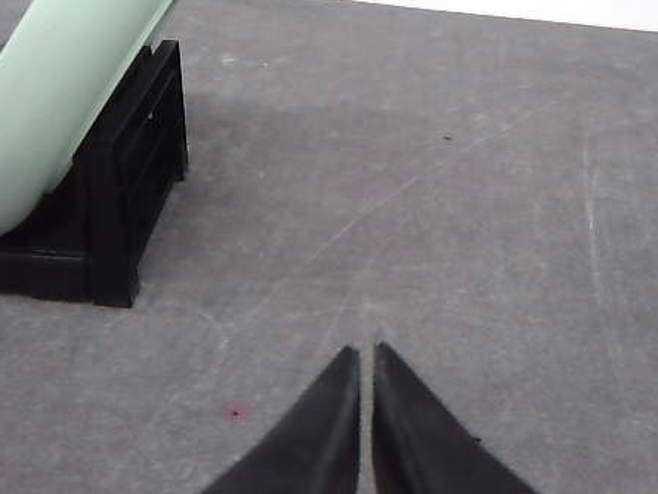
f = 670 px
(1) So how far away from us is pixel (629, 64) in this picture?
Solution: 59.4 centimeters.
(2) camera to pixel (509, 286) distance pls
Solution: 32.7 centimeters.
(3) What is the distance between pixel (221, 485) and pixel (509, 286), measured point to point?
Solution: 26.8 centimeters.
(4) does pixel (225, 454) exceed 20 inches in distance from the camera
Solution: No.
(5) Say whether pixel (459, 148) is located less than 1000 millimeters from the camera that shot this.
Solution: Yes.
